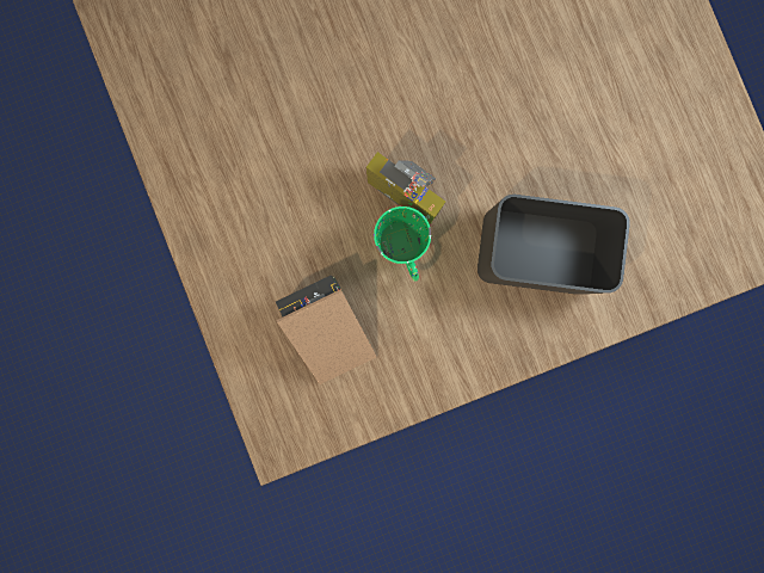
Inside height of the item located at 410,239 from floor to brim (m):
0.109 m
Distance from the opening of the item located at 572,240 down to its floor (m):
0.128 m
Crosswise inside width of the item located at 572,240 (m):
0.125 m
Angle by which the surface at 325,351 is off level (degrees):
44 deg
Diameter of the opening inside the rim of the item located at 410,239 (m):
0.084 m
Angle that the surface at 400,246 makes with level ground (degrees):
0 deg
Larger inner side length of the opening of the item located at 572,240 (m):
0.195 m
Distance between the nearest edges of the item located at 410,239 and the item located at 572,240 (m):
0.095 m
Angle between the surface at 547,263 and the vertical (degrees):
90 deg
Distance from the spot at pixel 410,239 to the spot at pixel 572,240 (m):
0.285 m
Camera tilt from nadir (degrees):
2 deg
